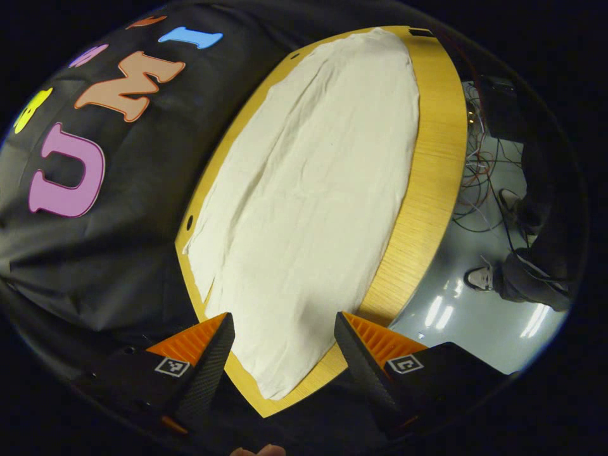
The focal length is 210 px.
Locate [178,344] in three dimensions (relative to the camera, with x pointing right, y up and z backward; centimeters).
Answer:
(-7.1, -7.8, -8.3)

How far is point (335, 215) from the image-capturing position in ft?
0.67

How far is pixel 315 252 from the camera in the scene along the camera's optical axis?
206 mm

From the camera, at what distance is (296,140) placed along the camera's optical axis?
29.9 centimetres

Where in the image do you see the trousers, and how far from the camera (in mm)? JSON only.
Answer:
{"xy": [310, 208], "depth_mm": 231}

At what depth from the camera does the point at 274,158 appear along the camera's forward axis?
0.31m

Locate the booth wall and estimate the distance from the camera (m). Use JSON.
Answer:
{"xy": [131, 266], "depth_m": 0.527}

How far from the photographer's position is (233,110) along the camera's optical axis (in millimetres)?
635

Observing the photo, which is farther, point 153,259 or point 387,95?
point 153,259

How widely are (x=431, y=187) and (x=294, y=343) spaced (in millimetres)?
214

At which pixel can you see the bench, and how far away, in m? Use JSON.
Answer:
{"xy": [436, 184], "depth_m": 0.140}

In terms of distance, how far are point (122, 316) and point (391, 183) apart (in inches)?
36.83

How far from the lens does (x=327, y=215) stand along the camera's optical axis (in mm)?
211

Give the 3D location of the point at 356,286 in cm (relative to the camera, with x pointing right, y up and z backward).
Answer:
(4.7, -5.7, -16.4)

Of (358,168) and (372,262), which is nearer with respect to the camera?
(372,262)

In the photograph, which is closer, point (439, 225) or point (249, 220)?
point (439, 225)

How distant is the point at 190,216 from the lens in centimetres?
62.1

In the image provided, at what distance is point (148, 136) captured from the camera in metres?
0.44

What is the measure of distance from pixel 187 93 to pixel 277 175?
1.932 feet

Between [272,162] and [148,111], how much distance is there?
54.0 centimetres
